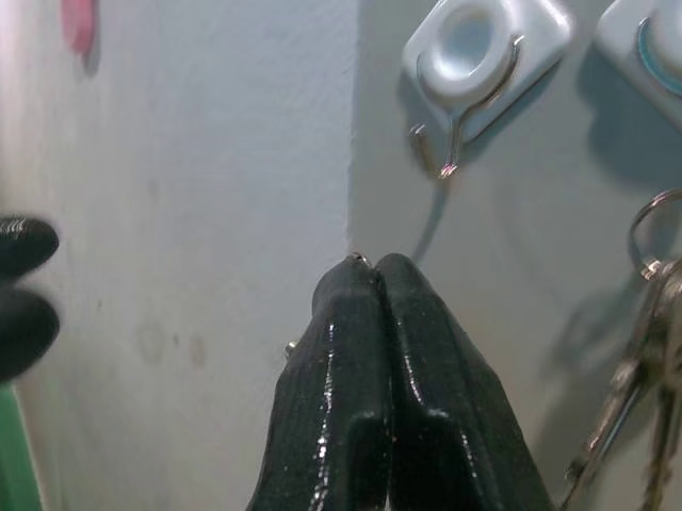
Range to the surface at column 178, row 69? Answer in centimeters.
28.3 centimeters.
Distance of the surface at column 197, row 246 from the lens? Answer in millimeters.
291 millimeters.
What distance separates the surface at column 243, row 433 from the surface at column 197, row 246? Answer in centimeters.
12.4 centimeters.
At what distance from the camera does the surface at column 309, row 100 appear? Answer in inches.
7.4 inches.
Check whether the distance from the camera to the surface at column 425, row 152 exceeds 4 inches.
Yes.
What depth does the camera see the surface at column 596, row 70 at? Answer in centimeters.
10.3 centimeters.
